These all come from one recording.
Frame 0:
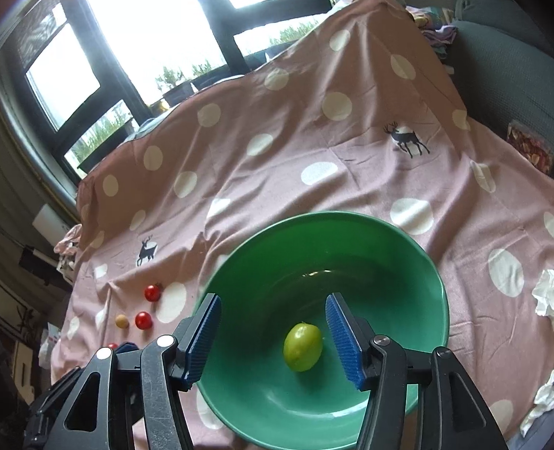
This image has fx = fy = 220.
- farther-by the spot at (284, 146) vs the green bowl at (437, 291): 34.8 cm.
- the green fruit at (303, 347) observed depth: 17.2 cm.
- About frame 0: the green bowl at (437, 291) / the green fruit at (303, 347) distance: 11.9 cm.
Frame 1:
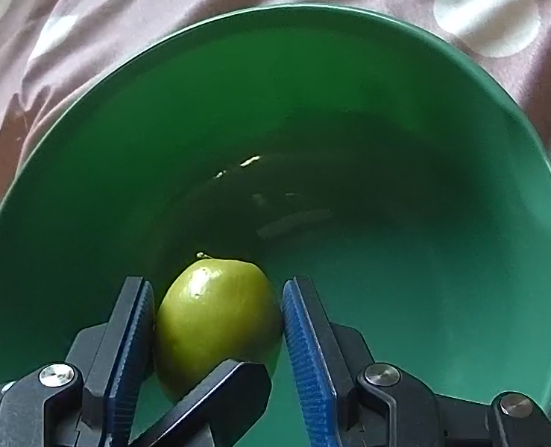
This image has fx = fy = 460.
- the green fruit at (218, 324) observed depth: 11.2 cm.
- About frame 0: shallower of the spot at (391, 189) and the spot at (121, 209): The spot at (391, 189).
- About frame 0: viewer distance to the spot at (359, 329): 8.1 cm.
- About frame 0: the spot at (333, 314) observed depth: 10.1 cm.
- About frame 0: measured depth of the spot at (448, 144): 32.4 cm.
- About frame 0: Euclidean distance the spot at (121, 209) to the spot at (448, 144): 85.9 cm.
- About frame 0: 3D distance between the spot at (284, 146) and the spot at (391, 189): 25.8 cm.
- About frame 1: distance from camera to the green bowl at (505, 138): 11.7 cm.
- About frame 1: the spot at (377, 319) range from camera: 17.9 cm.
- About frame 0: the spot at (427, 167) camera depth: 32.0 cm.
